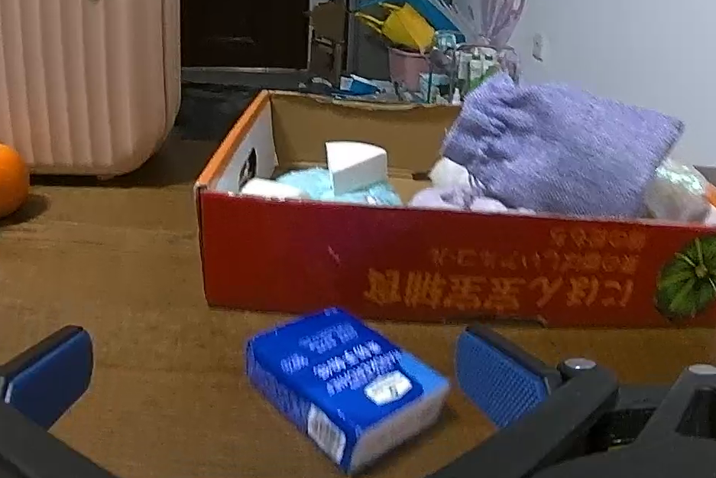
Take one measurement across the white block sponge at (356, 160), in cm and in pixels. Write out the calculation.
Actual span ≈ 3.3 cm
Opposite edges: (355, 142), (359, 190)
Apparent span = √((359 − 355)² + (190 − 142)²) = 48 px
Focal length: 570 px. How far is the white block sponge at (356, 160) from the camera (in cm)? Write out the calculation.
Depth = focal length × actual span / apparent span = 570 × 3.3 / 48 = 39.2 cm
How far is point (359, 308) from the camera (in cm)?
29.6
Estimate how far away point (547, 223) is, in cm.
26.0
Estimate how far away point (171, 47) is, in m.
0.49
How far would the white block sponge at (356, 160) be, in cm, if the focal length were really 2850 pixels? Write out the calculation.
Depth = focal length × actual span / apparent span = 2850 × 3.3 / 48 = 195.9 cm
